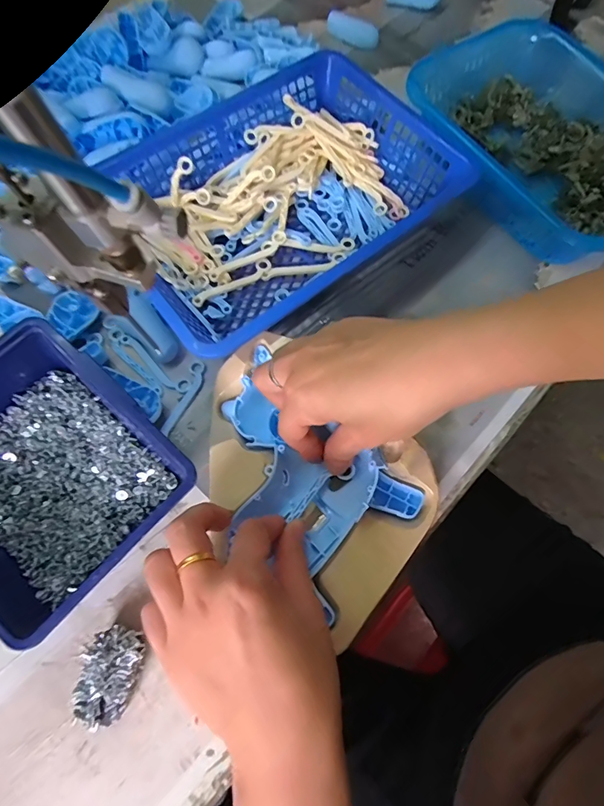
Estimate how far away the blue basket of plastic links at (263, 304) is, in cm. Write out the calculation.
Opposite edges: (150, 298), (416, 115)
Physical span ≈ 29.4 cm
Span in pixels = √((416 - 150)² + (298 - 115)²) = 323 px
Focal length ≈ 430 px
Distance from the camera = focal length × physical span / span in pixels = 430 × 29.4 / 323 = 39.1 cm
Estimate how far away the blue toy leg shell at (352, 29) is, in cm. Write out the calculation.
Opposite edges: (326, 20), (378, 41)
Physical span ≈ 6.7 cm
Span in pixels = √((378 - 326)² + (41 - 20)²) = 56 px
Distance from the camera = focal length × physical span / span in pixels = 430 × 6.7 / 56 = 51.4 cm
